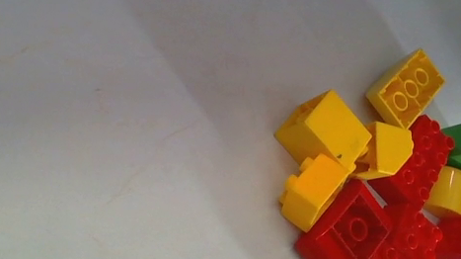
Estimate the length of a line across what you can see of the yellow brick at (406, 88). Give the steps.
Real size ≈ 3.6 cm
Edge pixels: (389, 69), (424, 108)
Size in pixels = √((424 − 389)² + (108 − 69)²) = 52 px
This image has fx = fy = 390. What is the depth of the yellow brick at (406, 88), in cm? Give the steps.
Distance from the camera = focal length × real size ÷ size in pixels = 390 × 3.6 ÷ 52 = 27.0 cm
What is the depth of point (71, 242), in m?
0.19
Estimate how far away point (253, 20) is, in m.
0.26
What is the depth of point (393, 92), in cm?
26.0
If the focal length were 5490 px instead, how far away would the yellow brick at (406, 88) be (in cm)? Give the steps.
Distance from the camera = focal length × real size ÷ size in pixels = 5490 × 3.6 ÷ 52 = 380.1 cm
